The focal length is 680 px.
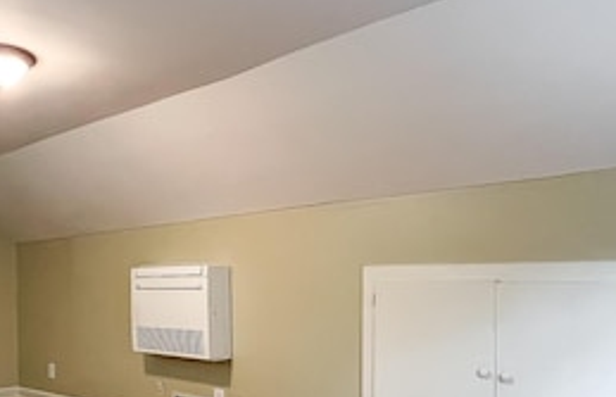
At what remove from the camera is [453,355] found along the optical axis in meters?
3.44

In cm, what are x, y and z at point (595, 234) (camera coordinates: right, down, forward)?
(115, 17, 316)

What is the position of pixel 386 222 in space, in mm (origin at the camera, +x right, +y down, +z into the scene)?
(379, 140, 3757)

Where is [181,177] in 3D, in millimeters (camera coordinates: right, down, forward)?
(-794, -129, 4234)

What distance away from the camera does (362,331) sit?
3.76 m

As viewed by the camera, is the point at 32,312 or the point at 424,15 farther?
the point at 32,312

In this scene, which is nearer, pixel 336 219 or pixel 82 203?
pixel 336 219

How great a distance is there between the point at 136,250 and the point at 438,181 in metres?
2.43

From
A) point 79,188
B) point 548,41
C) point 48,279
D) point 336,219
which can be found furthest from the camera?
point 48,279

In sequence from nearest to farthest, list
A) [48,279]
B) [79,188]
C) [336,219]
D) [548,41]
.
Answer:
[548,41], [336,219], [79,188], [48,279]

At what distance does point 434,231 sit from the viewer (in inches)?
142

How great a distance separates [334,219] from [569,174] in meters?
1.20

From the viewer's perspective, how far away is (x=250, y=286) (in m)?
4.30

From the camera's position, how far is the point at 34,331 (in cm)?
573

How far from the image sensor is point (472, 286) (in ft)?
11.2

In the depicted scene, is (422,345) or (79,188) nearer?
(422,345)

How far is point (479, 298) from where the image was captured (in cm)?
340

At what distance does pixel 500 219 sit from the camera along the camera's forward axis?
134 inches

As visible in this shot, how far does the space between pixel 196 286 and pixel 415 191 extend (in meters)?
1.53

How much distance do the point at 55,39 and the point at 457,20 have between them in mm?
1489

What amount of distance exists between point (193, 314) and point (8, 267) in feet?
8.38

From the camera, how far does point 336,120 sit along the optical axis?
338 cm

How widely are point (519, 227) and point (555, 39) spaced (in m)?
0.95
